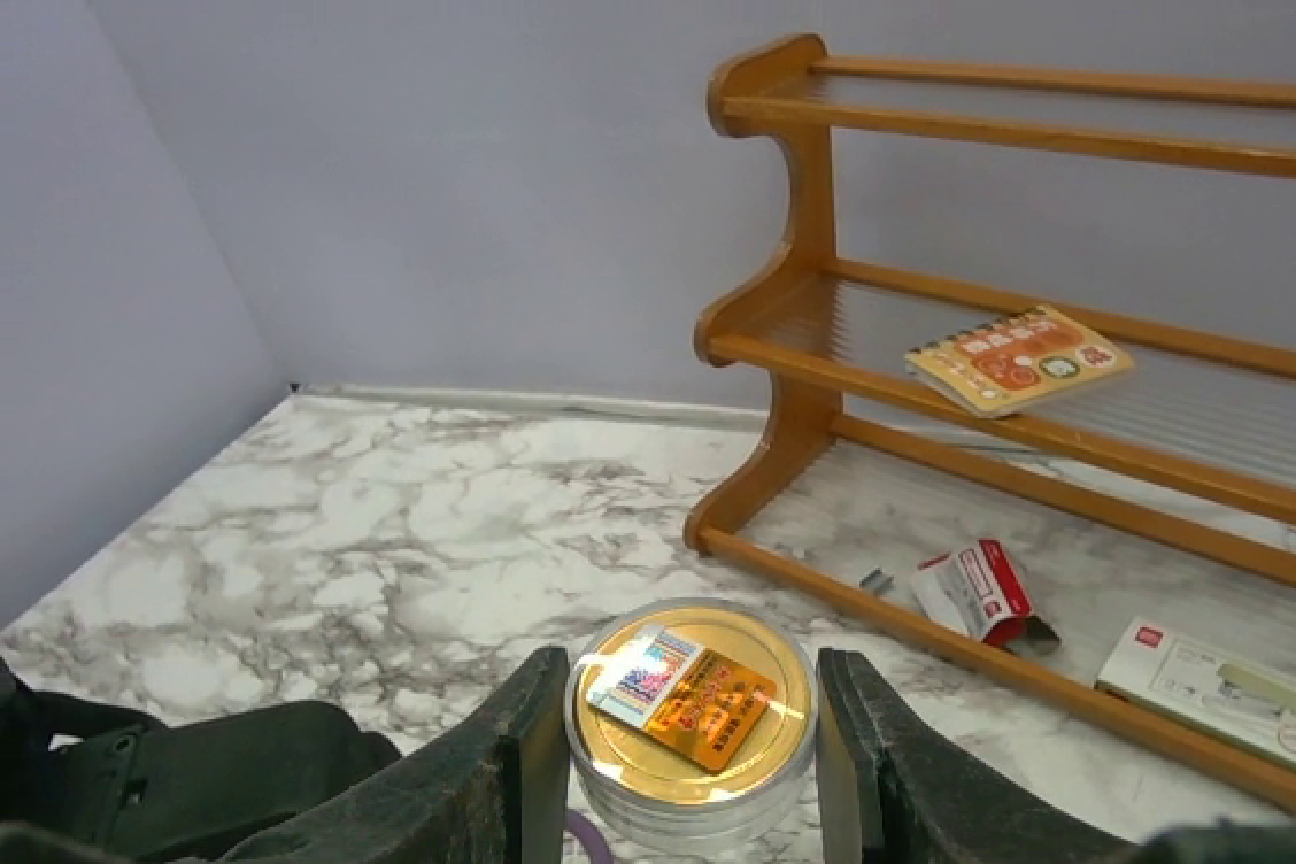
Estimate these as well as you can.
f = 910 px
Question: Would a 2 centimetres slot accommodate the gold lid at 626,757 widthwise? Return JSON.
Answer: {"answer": false}

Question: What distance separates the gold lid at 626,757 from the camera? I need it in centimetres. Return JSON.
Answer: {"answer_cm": 13.1}

